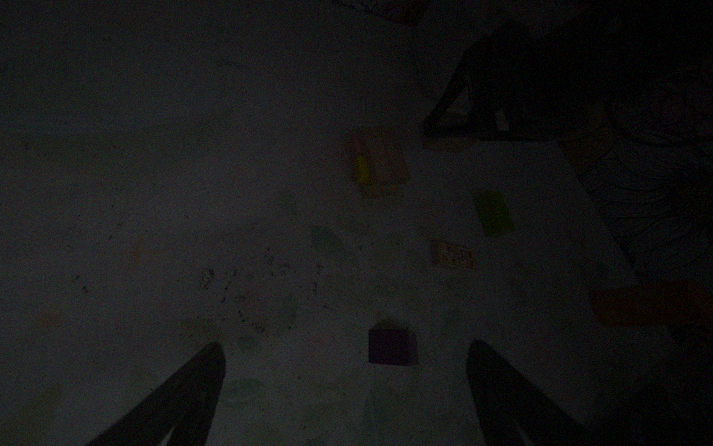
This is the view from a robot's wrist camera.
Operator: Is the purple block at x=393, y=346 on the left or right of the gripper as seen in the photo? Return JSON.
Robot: {"result": "right"}
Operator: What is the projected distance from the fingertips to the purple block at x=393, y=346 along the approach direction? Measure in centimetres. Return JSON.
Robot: {"result_cm": 10.4}
